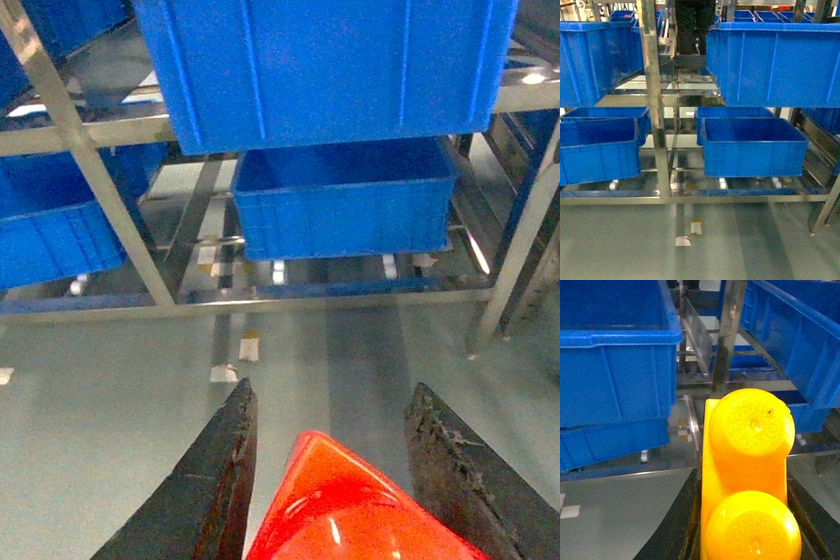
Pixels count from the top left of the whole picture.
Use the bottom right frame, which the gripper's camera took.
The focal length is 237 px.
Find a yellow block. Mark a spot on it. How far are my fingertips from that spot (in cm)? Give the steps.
Where the fingertips would meet: pixel (739, 478), depth ≈ 10.0 cm
Yellow block: pixel (750, 455), depth ≈ 6.9 cm
Ahead = object depth - fingertip depth = 6.9 - 10.0 = -3.1 cm
Right of the fingertips ≈ 0.0 cm
Down from the fingertips ≈ -1.4 cm
Total distance = √(ahead² + right² + down²) = √((-3.1)² + 0.0² + (-1.4)²) = 3.4 cm
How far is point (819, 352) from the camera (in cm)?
46.1
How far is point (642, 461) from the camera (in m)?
0.89
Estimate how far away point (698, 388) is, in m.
0.59
